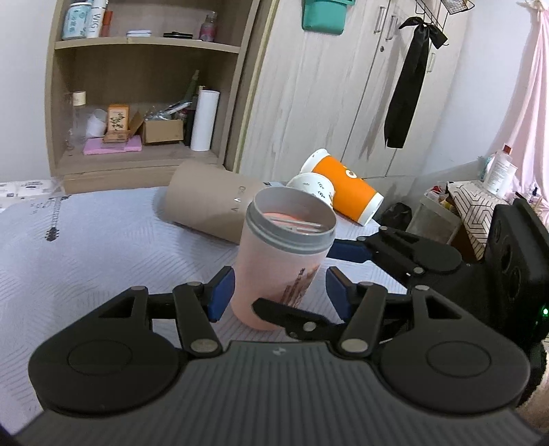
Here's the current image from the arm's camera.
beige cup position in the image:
(209, 206)
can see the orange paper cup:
True
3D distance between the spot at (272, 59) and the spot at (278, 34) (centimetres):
7
